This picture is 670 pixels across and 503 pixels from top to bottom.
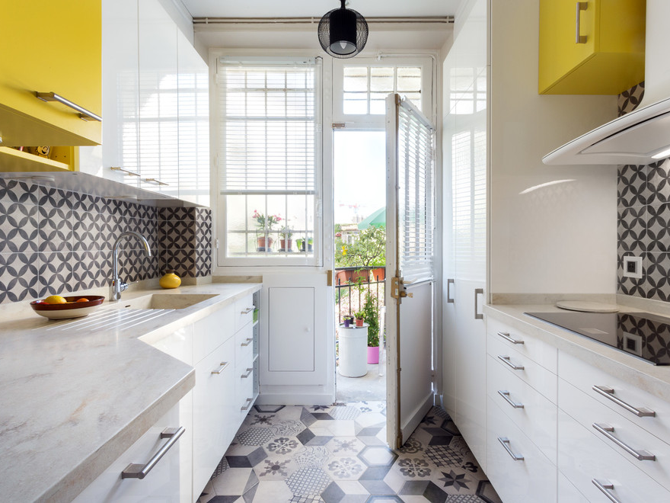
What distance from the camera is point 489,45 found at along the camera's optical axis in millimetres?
1744

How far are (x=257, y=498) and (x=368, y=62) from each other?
2878 millimetres

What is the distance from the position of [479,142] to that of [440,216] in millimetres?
841

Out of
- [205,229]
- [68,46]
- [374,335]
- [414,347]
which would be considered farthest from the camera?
[374,335]

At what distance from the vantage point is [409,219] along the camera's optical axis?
2.17 metres

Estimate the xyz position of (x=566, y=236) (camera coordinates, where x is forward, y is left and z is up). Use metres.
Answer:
(1.71, -1.13, 0.07)

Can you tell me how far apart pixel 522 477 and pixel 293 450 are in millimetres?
1218

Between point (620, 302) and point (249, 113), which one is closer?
point (620, 302)

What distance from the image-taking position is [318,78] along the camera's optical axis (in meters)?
2.69

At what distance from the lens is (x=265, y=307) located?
265 centimetres

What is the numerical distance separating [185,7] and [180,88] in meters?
0.92

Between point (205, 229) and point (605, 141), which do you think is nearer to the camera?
point (605, 141)

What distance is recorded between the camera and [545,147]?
173 cm

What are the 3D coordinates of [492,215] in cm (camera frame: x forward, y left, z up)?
(173, -78, 18)

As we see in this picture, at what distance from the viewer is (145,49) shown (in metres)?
1.64

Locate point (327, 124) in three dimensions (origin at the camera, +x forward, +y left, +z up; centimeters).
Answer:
(269, 6, 98)

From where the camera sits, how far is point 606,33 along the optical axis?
1373 mm

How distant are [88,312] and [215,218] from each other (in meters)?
1.44

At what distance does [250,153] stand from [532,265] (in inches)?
82.0

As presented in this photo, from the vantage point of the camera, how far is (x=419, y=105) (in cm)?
270

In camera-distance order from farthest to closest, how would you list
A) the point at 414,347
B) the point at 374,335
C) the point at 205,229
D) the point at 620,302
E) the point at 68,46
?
1. the point at 374,335
2. the point at 205,229
3. the point at 414,347
4. the point at 620,302
5. the point at 68,46

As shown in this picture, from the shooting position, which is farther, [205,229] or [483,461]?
[205,229]

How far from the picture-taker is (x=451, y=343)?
2304 millimetres
